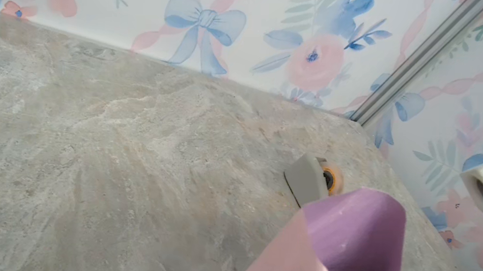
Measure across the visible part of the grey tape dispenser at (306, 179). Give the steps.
Real size ≈ 6.9 cm
Edges: (289, 186), (337, 169)
Apparent size = √((337 - 289)² + (186 - 169)²) = 51 px
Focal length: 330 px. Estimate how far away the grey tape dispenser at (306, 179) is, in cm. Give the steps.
Depth = focal length × real size / apparent size = 330 × 6.9 / 51 = 44.6 cm
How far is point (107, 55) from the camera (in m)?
0.46
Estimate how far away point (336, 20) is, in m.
0.61
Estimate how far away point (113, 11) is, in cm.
47.7
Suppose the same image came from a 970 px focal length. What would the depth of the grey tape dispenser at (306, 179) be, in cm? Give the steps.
Depth = focal length × real size / apparent size = 970 × 6.9 / 51 = 131.2 cm
